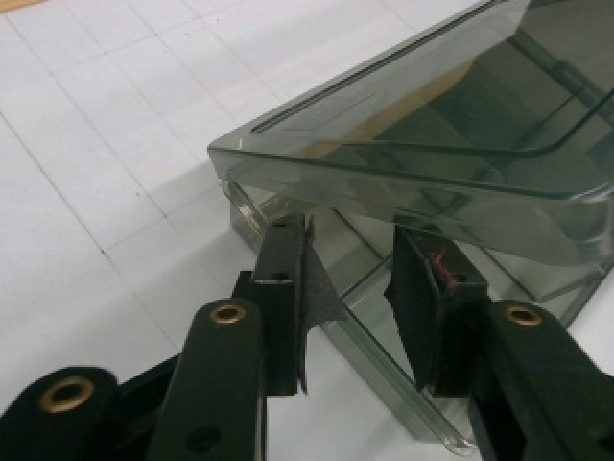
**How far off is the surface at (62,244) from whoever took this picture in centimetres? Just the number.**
19.2

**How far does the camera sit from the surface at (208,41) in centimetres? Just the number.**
33.8

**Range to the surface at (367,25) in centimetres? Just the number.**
38.8

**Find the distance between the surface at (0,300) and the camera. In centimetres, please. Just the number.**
16.5

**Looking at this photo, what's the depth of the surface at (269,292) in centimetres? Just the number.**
7.7

